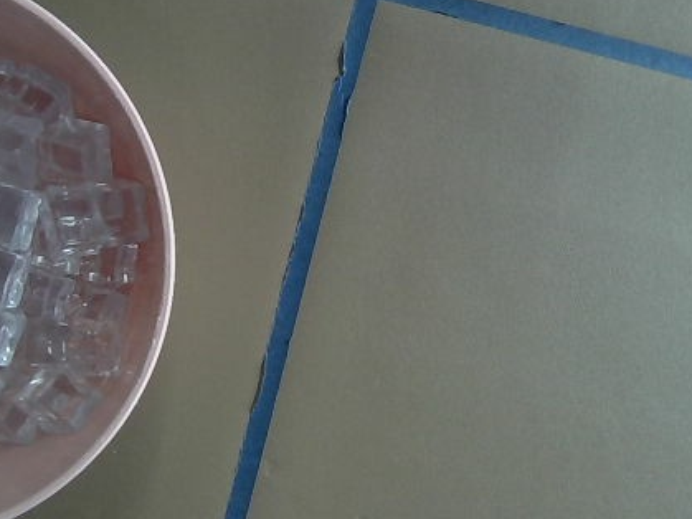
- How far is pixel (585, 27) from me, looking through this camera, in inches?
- The camera is 14.4 in from pixel (585, 27).
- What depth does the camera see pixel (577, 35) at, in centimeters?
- About 36.5 cm.
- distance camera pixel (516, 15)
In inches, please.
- Close to 14.3 in.
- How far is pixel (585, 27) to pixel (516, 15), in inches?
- About 1.3 in apart.
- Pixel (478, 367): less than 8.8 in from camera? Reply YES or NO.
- NO
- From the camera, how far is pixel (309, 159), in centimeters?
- Approximately 35.4 cm.
